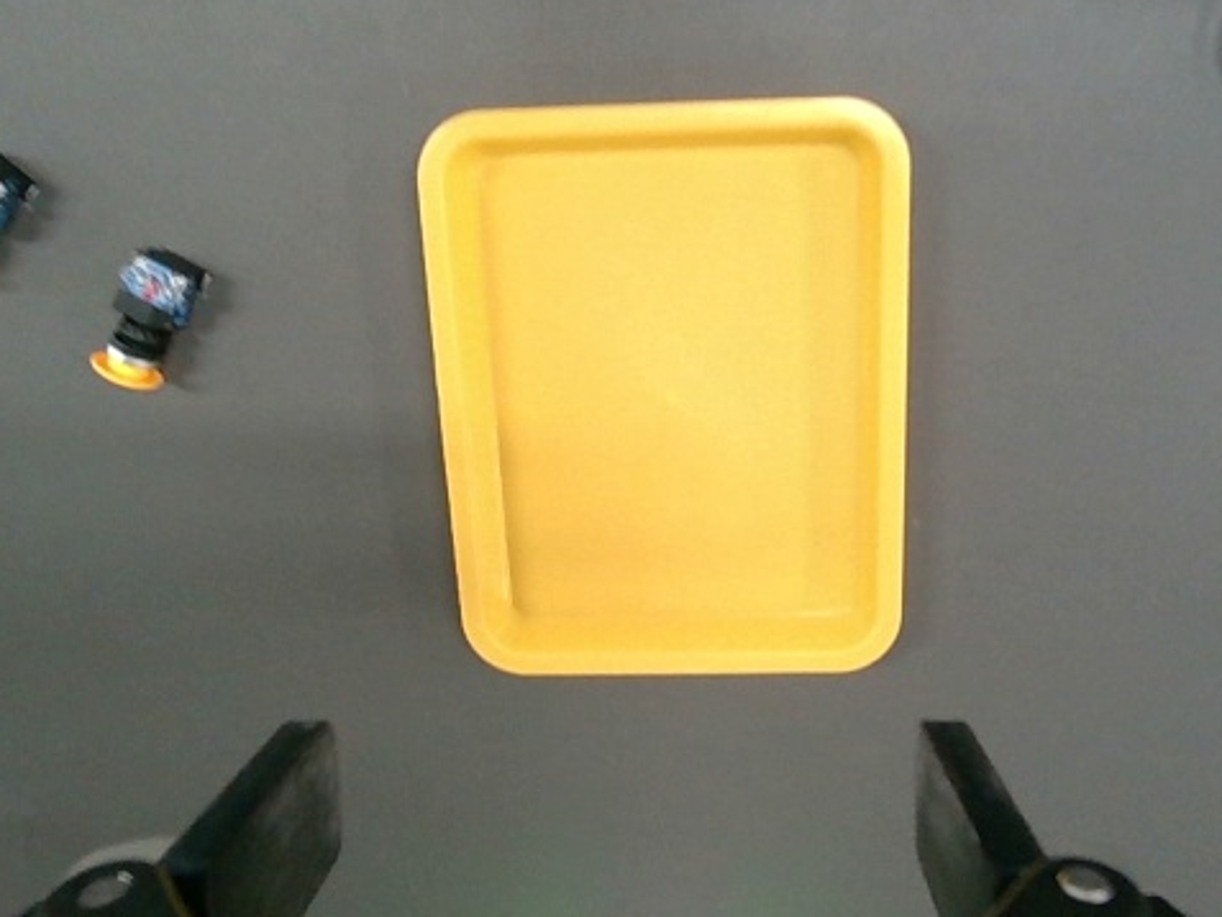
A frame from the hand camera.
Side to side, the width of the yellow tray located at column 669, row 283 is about 26 centimeters.
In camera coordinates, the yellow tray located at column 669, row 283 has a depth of 57 centimeters.
